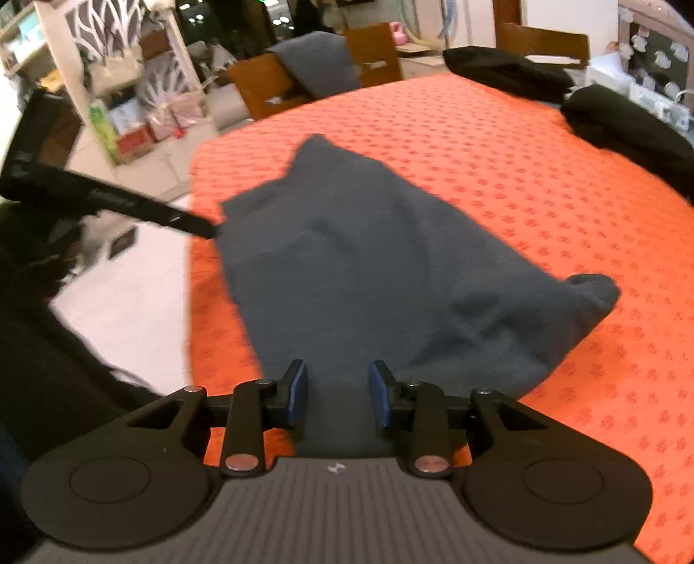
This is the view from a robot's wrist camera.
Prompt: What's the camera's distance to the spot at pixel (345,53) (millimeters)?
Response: 590 millimeters.

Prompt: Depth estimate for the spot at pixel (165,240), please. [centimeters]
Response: 186.5 centimeters.

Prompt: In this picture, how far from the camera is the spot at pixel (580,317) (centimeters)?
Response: 14.2 centimeters.

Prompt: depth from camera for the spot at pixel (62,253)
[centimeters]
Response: 20.9 centimeters.

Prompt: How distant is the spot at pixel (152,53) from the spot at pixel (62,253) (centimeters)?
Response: 238.8 centimeters.

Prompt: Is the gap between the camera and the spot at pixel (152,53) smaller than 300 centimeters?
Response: Yes.

